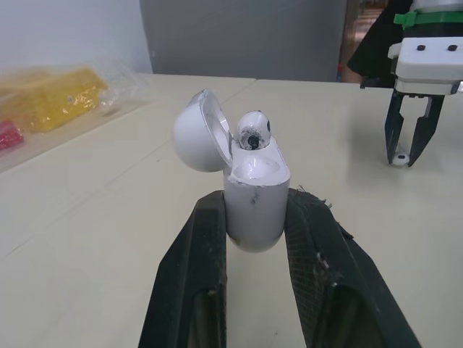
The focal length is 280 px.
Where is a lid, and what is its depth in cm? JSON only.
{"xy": [201, 128], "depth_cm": 7.8}
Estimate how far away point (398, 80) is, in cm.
22.2
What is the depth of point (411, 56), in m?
0.21
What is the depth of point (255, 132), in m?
0.09
